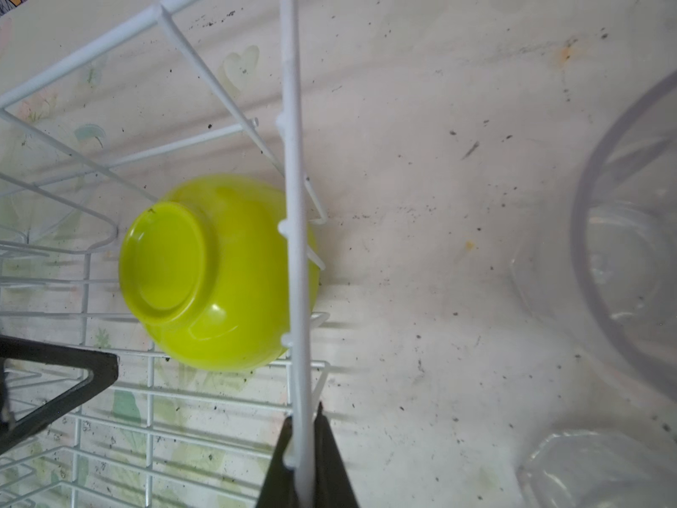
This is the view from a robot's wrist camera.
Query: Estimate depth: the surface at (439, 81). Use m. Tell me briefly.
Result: The estimated depth of the surface at (439, 81) from the camera is 0.182 m.
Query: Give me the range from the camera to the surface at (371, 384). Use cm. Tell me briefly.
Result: Measured from the camera, the surface at (371, 384) is 17.0 cm away.
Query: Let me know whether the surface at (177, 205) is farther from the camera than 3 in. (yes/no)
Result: Yes.
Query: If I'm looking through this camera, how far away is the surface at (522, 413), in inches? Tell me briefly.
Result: From where the picture was taken, the surface at (522, 413) is about 5.9 in away.
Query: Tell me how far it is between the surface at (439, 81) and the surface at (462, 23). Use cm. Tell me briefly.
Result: The distance separating the surface at (439, 81) and the surface at (462, 23) is roughly 3.3 cm.
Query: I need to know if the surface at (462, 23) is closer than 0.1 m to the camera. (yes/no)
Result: No.
